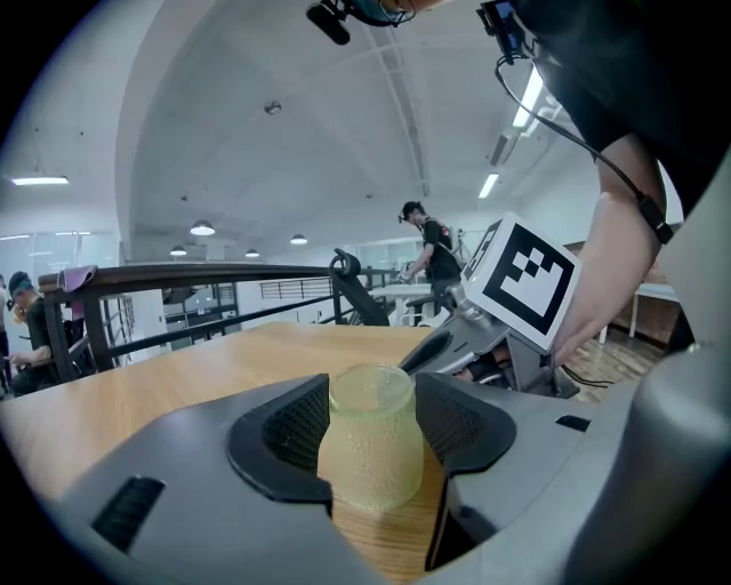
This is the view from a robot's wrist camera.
* **depth of pixel (448,169):** 3.5 m.
* **distance pixel (294,141) to pixel (504,154):** 3.6 m.
* **depth at pixel (432,186):** 4.4 m.
* **pixel (290,294) distance from lens:** 5.7 m.
